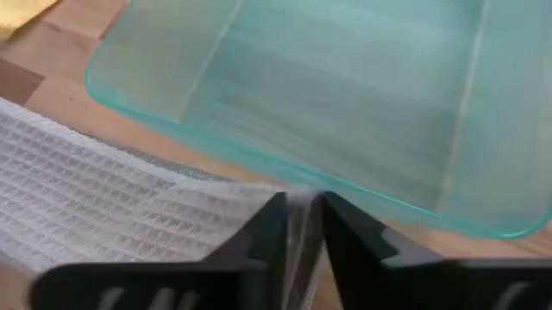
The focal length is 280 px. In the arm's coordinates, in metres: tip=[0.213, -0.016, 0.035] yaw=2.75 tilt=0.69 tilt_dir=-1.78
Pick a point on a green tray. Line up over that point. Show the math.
Green tray: pixel (346, 95)
Where the gripper would land: (312, 216)
Offset right in the image ≈ 0.024 m
Offset up in the image ≈ 0.077 m
Image right, in the arm's axes = (cos(yaw), sin(yaw)) = (cos(2.75), sin(2.75)) = (-0.924, 0.382)
Image up, in the arm's axes = (-sin(yaw), cos(yaw)) = (-0.382, -0.924)
Move = offset right * image right + offset up * image up = 0.024 * (-0.924, 0.382) + 0.077 * (-0.382, -0.924) = (-0.052, -0.062) m
New position = tip + move = (0.213, -0.016) + (-0.052, -0.062) = (0.161, -0.078) m
Distance to move = sqrt((-0.052)^2 + (-0.062)^2) = 0.081 m
Lined up before moving (within 0.02 m)? 0.081 >= 0.02, so no
